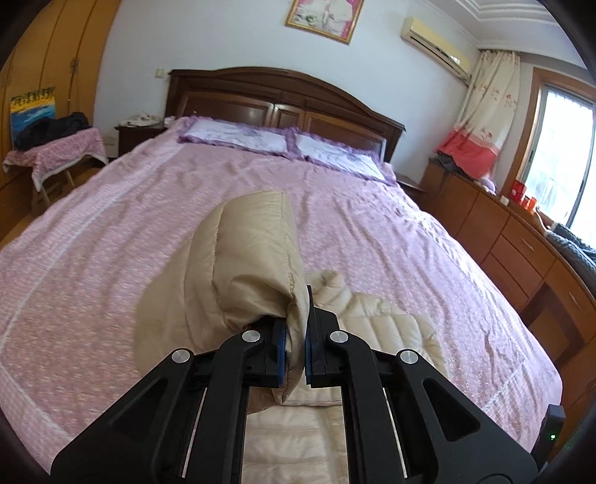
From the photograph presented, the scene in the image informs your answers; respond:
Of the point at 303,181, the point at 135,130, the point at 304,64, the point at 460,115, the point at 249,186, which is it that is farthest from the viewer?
the point at 460,115

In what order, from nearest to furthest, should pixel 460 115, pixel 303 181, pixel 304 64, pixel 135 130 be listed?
pixel 303 181, pixel 135 130, pixel 304 64, pixel 460 115

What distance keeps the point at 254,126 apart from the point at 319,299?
4.913 ft

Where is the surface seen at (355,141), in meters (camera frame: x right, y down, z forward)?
(0.508, -0.833, 1.759)

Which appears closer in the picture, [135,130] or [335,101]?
[135,130]

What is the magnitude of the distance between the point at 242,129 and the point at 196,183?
2.893 feet

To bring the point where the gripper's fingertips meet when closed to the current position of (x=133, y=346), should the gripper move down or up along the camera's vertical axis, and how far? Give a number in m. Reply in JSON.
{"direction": "down", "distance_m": 0.110}

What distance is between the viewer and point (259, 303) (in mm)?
86

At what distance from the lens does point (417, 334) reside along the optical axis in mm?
331

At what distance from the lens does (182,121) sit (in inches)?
50.63

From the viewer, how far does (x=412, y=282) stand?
531mm

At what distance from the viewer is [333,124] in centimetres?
167.0

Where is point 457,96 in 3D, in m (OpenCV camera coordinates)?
(1.727, -1.522, 1.590)

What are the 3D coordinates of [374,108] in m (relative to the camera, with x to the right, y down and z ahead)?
(0.700, -1.157, 1.685)

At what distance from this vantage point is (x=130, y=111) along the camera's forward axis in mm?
1345

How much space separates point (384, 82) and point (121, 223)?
6.980 ft

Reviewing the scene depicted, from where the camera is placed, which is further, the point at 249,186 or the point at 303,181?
the point at 303,181

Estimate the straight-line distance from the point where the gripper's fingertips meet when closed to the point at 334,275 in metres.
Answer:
0.279

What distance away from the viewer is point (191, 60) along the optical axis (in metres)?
1.249

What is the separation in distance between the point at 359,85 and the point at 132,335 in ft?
6.890

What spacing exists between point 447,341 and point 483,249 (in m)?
1.599

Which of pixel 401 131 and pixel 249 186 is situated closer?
pixel 249 186

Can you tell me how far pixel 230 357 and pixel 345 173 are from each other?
143.7 cm

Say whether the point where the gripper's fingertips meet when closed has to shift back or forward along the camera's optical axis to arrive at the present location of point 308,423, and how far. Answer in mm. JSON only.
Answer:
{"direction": "forward", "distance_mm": 71}

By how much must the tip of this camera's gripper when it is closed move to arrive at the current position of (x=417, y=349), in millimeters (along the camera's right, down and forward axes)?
(203, 146, 176)

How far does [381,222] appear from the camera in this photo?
32.46 inches

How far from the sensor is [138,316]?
26.3 cm
